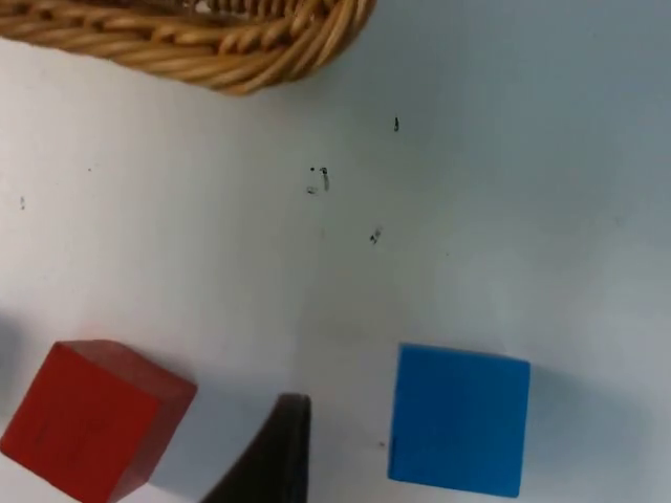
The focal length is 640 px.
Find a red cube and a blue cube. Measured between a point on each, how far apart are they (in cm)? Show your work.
Red cube: pixel (96, 419), depth ≈ 24.6 cm
Blue cube: pixel (459, 402), depth ≈ 23.7 cm
Offset across the image ≈ 13.7 cm
Depth offset = 24.6 − 23.7 = 0.9 cm
Distance = √(offset across the image² + depth offset²) = √(13.7² + 0.9²) = 13.7 cm
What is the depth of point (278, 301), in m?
0.296
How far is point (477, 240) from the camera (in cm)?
29.1
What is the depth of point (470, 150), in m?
0.294
